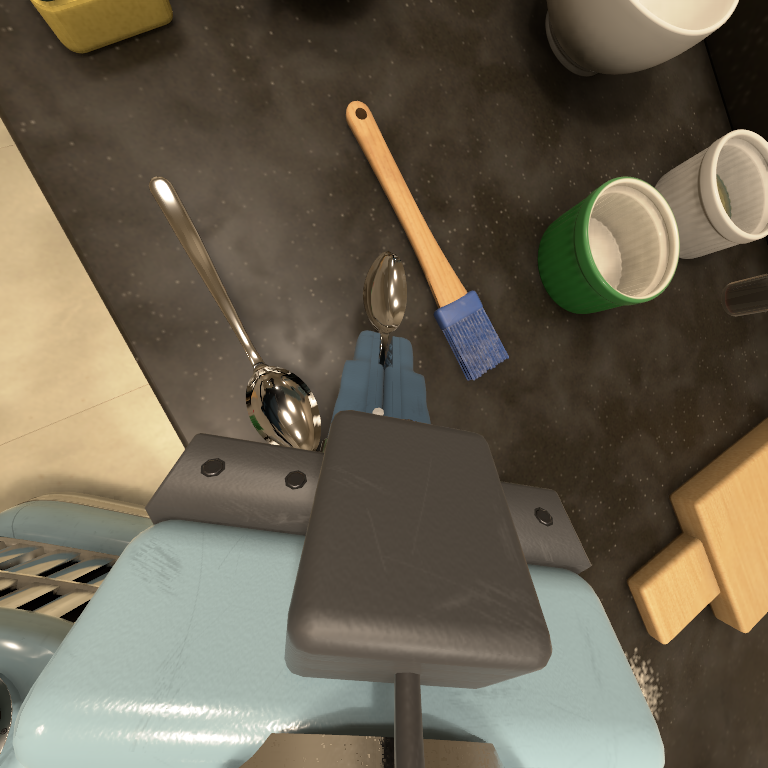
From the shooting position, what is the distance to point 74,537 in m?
0.681

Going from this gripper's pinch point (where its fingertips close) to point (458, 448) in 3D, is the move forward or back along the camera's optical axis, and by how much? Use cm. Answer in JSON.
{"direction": "back", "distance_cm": 10.3}

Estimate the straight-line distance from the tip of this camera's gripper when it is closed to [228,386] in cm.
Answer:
10.2

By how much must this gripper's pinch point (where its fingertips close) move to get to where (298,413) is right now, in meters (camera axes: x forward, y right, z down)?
(0.036, -0.054, 0.034)

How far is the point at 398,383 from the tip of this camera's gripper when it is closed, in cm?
4.2

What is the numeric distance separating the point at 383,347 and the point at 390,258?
0.052 meters

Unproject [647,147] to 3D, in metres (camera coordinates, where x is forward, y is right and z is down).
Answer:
(0.277, 0.247, -0.222)

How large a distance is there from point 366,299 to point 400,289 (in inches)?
0.93

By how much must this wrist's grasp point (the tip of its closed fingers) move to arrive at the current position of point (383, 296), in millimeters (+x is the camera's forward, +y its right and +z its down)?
(13, 1, -36)

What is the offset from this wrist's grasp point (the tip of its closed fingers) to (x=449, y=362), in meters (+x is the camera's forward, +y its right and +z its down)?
(0.067, 0.051, -0.002)

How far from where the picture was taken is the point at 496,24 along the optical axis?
9.37 inches

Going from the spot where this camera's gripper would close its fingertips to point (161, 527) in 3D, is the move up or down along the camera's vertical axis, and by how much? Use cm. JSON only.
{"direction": "down", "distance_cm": 4.1}

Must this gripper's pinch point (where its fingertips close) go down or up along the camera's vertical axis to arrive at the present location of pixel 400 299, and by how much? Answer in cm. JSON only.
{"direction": "up", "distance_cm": 3.4}

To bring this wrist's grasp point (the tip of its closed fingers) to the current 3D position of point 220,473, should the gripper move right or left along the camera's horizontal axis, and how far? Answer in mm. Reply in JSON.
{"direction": "left", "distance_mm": 33}

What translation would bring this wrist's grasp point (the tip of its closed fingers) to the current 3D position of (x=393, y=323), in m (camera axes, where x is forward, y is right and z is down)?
(0.010, 0.007, -0.020)

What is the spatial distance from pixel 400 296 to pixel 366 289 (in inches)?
0.88

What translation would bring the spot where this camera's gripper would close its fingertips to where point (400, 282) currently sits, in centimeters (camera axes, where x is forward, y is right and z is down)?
(1.3, 1.1, -4.4)

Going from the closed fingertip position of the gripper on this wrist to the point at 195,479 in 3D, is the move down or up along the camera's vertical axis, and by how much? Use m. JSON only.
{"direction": "down", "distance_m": 0.034}

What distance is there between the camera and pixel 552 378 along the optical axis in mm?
248

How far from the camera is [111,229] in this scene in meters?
0.172
